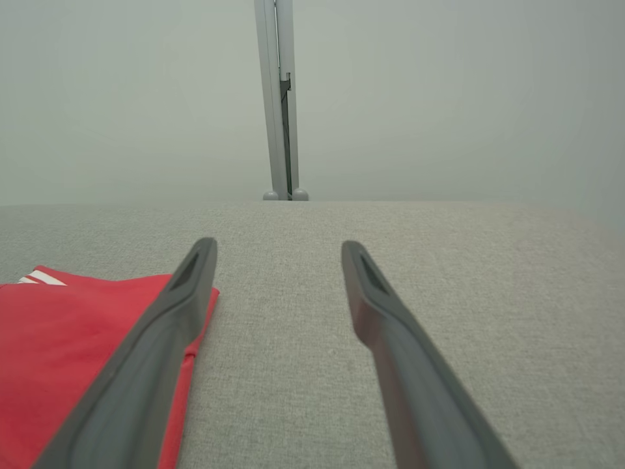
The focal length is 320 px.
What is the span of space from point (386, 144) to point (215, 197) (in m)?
0.43

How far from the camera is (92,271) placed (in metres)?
0.32

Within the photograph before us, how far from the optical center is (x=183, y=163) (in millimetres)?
747

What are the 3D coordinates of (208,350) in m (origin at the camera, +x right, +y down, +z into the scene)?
(-0.081, 0.089, 0.240)

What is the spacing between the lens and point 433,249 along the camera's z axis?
0.35 metres

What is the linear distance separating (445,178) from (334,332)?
58.8 centimetres

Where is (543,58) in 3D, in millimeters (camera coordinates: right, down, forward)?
(417, -318, 592)

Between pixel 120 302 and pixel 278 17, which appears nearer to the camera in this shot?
pixel 120 302

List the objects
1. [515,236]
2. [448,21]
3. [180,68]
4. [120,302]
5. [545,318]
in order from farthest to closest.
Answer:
[180,68] > [448,21] > [515,236] > [545,318] > [120,302]

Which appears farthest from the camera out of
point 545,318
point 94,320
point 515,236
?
point 515,236

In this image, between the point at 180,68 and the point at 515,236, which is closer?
the point at 515,236

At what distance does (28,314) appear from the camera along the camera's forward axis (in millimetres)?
228

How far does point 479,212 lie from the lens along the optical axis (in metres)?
0.43

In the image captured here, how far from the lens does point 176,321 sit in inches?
2.94

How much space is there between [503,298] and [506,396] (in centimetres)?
9.6

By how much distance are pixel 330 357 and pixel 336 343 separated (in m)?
0.01

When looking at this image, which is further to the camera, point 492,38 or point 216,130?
point 216,130

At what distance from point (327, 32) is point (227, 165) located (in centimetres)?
34.8

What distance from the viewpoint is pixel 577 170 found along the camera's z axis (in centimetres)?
69.5

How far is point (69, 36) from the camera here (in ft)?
1.98

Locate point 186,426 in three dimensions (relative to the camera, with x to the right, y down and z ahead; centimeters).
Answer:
(-8.0, 12.3, 19.5)

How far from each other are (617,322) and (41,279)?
0.51 meters

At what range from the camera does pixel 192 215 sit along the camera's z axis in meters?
0.43
